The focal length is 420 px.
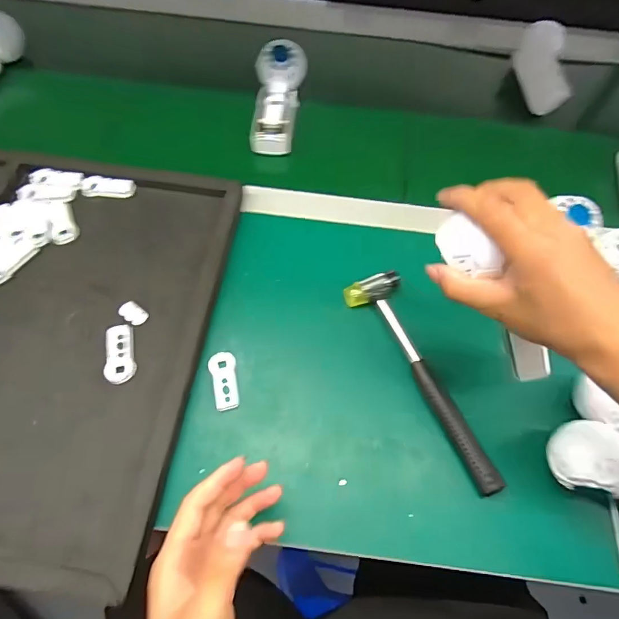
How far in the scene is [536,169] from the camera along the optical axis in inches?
24.99

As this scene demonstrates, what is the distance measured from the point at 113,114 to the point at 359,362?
27.32 inches

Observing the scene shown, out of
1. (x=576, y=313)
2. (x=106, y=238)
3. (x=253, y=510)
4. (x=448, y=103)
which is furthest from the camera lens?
(x=448, y=103)

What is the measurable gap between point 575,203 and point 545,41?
0.303 m

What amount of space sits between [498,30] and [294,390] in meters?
0.683

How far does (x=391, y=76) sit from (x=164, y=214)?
0.686m

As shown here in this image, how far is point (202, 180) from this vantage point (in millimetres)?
525

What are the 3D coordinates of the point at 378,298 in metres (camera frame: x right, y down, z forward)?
(0.074, -0.012, 0.452)

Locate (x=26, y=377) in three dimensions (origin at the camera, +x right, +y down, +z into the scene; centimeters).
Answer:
(-26.3, 6.3, 39.3)

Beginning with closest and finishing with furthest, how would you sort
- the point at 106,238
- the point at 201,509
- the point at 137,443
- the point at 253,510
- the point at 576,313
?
the point at 576,313 < the point at 201,509 < the point at 253,510 < the point at 137,443 < the point at 106,238

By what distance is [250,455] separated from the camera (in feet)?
1.290

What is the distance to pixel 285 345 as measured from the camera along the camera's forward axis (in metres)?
0.440

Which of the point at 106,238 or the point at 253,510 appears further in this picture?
the point at 106,238

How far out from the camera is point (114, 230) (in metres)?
0.480

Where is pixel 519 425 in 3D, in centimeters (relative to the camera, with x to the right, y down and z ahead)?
(22.2, 12.2, 44.6)

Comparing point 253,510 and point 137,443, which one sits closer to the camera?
point 253,510

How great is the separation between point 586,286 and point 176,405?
331 mm

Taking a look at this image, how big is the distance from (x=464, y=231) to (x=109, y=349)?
338mm

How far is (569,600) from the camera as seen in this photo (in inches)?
26.28

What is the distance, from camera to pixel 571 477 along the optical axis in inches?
13.86

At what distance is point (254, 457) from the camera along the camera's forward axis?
0.392 metres

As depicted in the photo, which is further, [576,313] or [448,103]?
[448,103]

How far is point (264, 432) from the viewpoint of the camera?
40.5 centimetres
